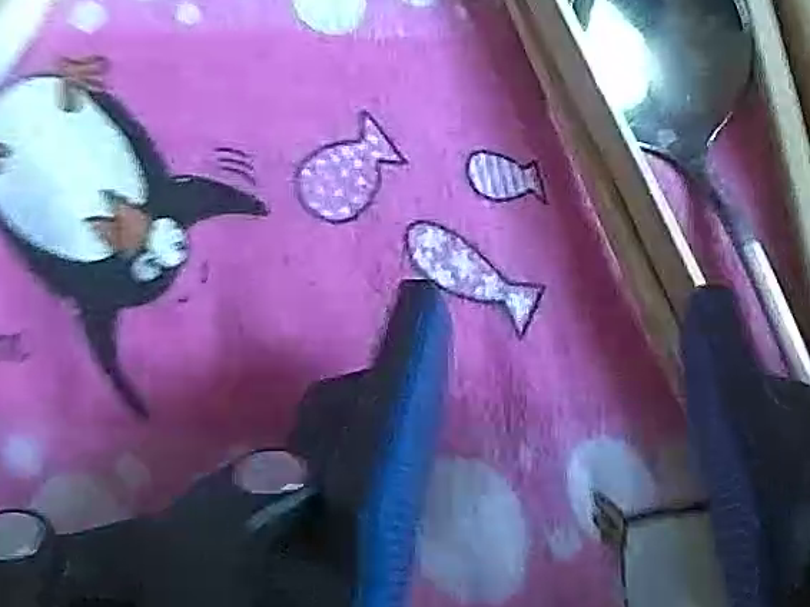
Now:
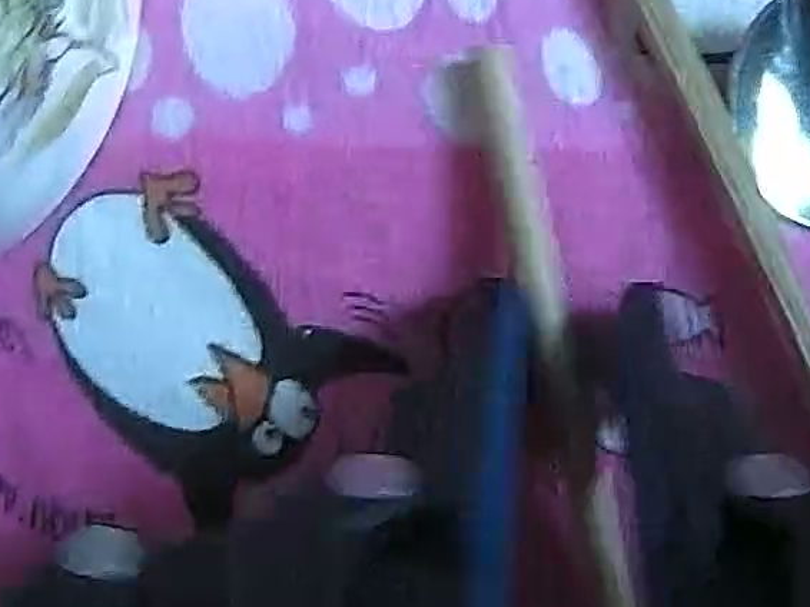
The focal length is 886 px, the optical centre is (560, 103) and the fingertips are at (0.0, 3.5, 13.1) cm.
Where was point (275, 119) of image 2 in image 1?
[170, 16]
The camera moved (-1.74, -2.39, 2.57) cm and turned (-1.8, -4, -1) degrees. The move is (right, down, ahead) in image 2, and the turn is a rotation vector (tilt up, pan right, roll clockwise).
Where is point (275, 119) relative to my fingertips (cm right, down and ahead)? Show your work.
Same point in image 1: (170, 16)
Lens distortion: noticeable, but triangulation still works here
Without the rotation = (170, 16) rotated by (1.8, 4, 1) degrees = (242, -16)
Disparity in y = -16 − 119 = -135 px
Pixels from centre = -16 − 103 = -119 px
Depth = (focal length × move down − pixels from centre × move ahead) / disparity = (886 × (-2.39) − (-119) × 2.57) / (-135) = (-2117.54 − (-305.83)) / (-135) = -1811.71 / (-135) = 13.4 cm
Right of the camera ≈ -4.5 cm
Down from the camera ≈ 0.2 cm
From the fingertips = (right, down, depth) − fingertips = (-4.5, 0.2, 13.4) − (0.0, 3.5, 13.1) = (-4.5, -3.3, 0.3) cm
Between the fingers? no
